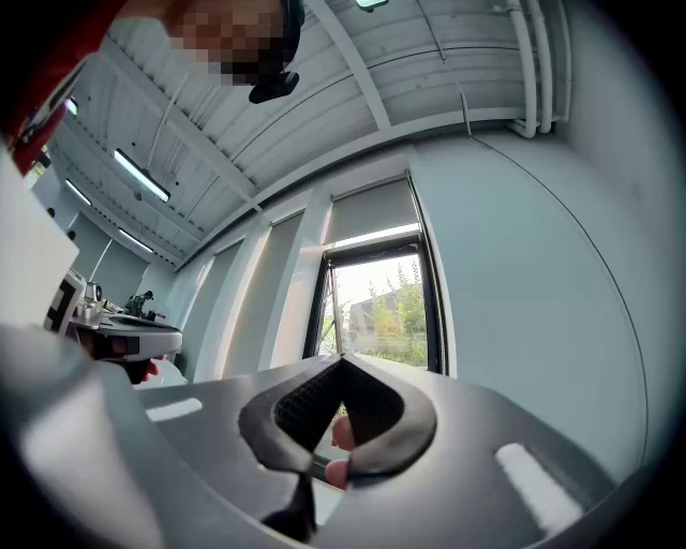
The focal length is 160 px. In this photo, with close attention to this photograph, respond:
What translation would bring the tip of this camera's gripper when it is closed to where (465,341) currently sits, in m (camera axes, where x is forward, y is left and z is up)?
(0.285, -0.364, -0.136)

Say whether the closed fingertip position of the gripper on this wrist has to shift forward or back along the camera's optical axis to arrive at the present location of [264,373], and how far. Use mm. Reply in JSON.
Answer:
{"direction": "back", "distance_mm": 30}

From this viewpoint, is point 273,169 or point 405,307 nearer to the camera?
point 405,307

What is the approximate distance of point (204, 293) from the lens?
2.150m

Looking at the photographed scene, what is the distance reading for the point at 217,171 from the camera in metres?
1.368

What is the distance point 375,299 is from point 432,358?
22.22 inches

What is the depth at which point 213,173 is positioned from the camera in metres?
1.561

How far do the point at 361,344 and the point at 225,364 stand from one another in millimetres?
1174

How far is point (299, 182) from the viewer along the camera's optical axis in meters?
1.621

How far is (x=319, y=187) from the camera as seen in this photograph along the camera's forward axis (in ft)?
4.474

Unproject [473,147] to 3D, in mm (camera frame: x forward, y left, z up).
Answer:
(756, -887, 879)

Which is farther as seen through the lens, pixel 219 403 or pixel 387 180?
pixel 387 180

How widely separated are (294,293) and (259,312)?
541mm

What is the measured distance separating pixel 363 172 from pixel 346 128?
0.461 m

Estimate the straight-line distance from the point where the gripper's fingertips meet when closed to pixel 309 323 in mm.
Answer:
936

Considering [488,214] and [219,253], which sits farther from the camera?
[219,253]

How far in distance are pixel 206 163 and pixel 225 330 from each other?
1.799m

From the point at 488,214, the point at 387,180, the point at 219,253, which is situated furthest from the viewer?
the point at 219,253

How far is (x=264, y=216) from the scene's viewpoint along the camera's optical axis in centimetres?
179.9

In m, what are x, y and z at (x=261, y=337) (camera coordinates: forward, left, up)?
(1.086, 0.599, -0.445)

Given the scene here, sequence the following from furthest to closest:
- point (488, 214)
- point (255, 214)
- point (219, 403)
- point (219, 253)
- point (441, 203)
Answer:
point (219, 253)
point (255, 214)
point (441, 203)
point (488, 214)
point (219, 403)

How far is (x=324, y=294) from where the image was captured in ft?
3.719

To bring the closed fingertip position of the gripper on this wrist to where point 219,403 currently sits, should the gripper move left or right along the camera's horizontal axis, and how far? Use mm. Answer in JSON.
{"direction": "left", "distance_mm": 42}

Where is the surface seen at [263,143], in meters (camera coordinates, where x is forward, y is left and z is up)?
(1.304, 0.817, 1.373)

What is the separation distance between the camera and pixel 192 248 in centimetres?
306.2

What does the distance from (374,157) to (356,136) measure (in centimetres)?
28.7

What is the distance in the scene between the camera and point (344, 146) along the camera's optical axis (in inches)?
45.69
